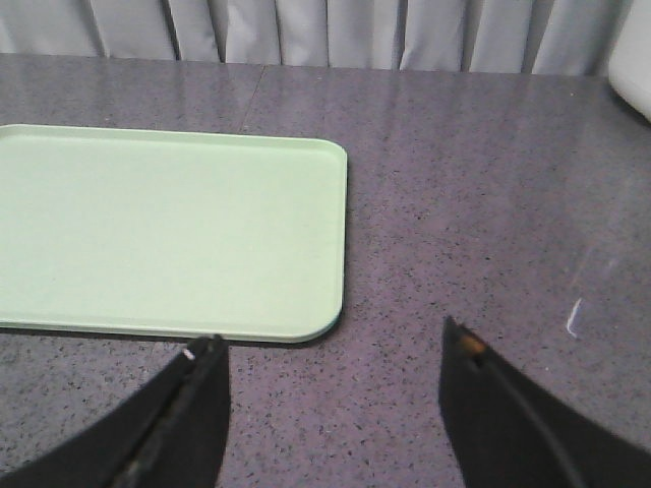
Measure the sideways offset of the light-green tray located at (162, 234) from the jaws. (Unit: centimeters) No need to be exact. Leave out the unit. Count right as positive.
-14
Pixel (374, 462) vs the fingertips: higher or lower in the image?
lower
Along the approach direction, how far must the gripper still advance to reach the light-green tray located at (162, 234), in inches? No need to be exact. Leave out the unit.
11
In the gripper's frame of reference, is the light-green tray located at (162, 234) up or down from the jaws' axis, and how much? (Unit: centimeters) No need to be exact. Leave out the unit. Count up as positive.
-7
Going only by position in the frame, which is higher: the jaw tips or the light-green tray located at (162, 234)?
the light-green tray located at (162, 234)
